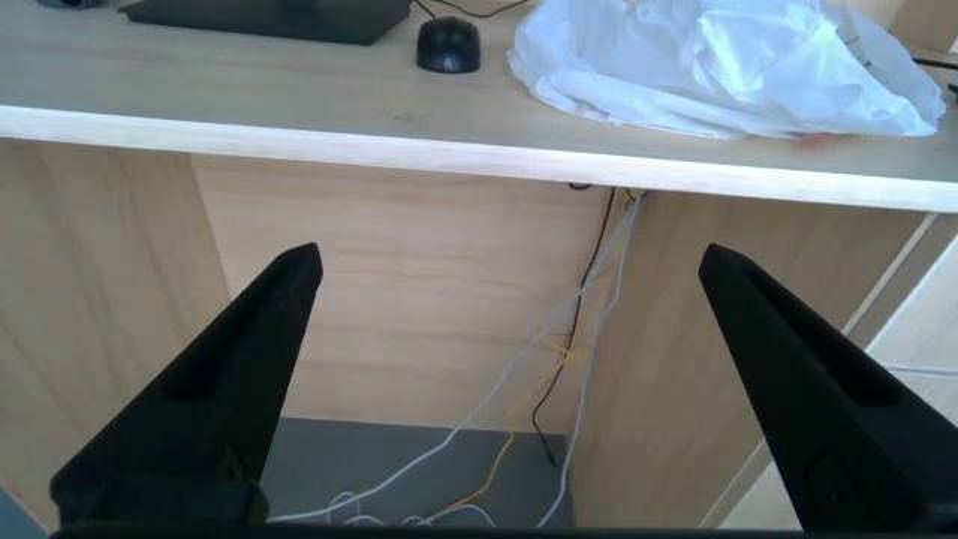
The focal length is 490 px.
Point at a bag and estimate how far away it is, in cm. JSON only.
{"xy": [719, 60], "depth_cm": 23.8}
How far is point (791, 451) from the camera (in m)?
0.09
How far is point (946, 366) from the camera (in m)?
0.37
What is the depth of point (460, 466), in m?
1.09
